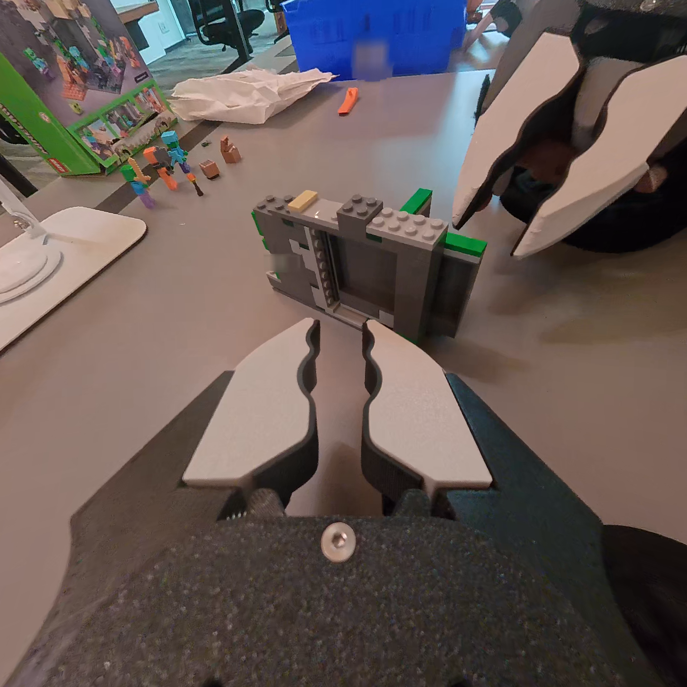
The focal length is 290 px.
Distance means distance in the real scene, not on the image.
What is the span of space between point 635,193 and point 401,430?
0.29 metres

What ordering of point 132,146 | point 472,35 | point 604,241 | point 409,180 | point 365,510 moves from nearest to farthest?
point 365,510
point 604,241
point 409,180
point 132,146
point 472,35

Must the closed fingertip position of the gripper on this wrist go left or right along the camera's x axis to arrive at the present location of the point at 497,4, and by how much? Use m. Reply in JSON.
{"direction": "right", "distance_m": 0.275}

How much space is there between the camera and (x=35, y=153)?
2.65 m

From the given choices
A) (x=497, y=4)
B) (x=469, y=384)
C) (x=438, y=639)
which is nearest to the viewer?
(x=438, y=639)

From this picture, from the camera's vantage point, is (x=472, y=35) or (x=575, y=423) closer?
(x=575, y=423)

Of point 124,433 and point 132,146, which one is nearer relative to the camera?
point 124,433

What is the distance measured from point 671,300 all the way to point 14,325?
50.2cm

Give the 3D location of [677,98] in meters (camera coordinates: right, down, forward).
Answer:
(0.135, -0.099, 0.116)

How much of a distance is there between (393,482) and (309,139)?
0.46 m

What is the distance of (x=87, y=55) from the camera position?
0.38 m

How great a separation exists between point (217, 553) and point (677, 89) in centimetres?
21.8

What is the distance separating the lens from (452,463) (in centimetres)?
6.7

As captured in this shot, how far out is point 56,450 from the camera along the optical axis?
0.18m

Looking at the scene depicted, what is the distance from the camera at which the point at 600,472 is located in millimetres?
139

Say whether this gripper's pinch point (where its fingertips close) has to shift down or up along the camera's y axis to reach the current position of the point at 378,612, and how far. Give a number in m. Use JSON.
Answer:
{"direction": "down", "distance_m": 0.048}

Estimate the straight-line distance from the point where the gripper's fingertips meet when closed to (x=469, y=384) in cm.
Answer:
8.9

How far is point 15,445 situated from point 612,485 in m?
0.35

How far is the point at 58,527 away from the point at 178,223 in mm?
287

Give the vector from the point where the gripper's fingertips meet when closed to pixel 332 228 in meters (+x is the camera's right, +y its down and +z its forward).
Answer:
(-0.004, -0.048, 0.000)

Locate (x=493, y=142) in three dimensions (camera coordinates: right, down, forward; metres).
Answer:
(0.077, -0.103, 0.147)

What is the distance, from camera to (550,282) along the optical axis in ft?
0.68

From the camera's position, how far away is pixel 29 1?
32.9 centimetres

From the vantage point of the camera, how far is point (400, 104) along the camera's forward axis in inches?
16.62

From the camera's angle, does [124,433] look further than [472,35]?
No

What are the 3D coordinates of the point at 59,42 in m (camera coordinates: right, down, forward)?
(-0.351, -0.371, 0.356)

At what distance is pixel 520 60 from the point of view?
14.4cm
